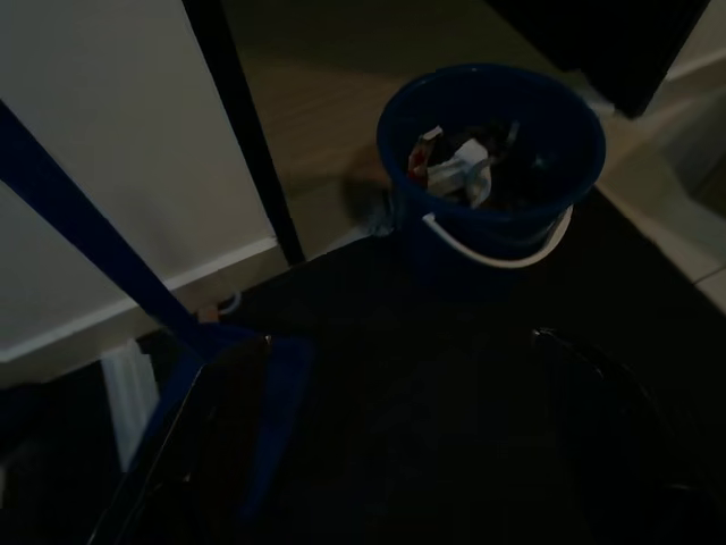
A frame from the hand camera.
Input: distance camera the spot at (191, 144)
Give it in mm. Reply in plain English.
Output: 516 mm or so.
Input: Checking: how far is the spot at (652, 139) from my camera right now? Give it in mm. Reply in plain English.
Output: Somewhere near 898 mm.
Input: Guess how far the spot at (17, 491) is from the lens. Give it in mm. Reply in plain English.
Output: 587 mm, roughly.
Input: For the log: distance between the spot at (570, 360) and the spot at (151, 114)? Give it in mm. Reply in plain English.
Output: That's roughly 493 mm.
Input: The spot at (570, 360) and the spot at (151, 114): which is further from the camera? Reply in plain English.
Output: That's the spot at (151, 114).
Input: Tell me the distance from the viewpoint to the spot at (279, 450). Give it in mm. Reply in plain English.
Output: Estimated at 579 mm.
